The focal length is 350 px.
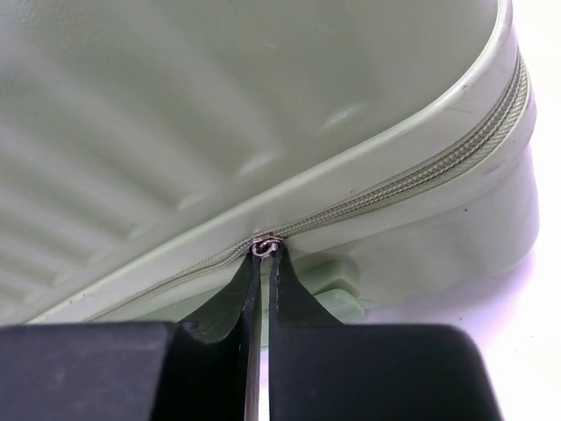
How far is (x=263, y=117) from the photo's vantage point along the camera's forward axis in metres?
0.097

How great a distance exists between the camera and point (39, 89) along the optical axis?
8.8cm

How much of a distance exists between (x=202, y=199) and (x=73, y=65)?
0.178 ft

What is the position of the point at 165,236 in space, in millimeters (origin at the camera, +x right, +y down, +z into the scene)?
(-46, 9, 137)

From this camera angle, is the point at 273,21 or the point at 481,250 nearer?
the point at 273,21

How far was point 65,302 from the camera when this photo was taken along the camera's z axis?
0.172 m

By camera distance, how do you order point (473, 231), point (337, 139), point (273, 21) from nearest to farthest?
point (273, 21), point (337, 139), point (473, 231)

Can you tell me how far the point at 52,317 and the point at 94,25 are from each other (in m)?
0.163

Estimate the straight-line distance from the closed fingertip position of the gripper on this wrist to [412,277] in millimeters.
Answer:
73

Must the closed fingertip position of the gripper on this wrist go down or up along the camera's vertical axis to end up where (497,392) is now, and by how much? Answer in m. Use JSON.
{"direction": "down", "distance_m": 0.071}

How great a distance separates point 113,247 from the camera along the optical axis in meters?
0.143

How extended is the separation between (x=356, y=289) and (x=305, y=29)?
11.8 centimetres

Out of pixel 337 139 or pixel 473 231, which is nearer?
pixel 337 139

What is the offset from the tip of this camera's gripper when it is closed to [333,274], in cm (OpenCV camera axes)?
(2.7, 0.7, 0.1)

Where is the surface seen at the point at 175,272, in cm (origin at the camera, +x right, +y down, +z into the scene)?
(-4.6, 2.5, 14.9)

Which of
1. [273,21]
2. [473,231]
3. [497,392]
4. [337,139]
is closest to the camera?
[273,21]

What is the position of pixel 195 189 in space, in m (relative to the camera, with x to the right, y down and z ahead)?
(-0.030, -0.008, 0.118)

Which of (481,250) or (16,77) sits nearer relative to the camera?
(16,77)

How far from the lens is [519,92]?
0.315 ft

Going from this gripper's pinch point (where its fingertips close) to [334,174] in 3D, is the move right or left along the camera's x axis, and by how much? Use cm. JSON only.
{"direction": "right", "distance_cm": 2.1}

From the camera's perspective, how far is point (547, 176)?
205 millimetres

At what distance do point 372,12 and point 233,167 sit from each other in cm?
5.8

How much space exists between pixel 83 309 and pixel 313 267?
0.118 metres

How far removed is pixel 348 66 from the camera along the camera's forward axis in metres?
0.087

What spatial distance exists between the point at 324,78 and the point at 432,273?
0.117 m

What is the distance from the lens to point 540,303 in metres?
0.178

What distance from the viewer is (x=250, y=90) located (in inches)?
3.59
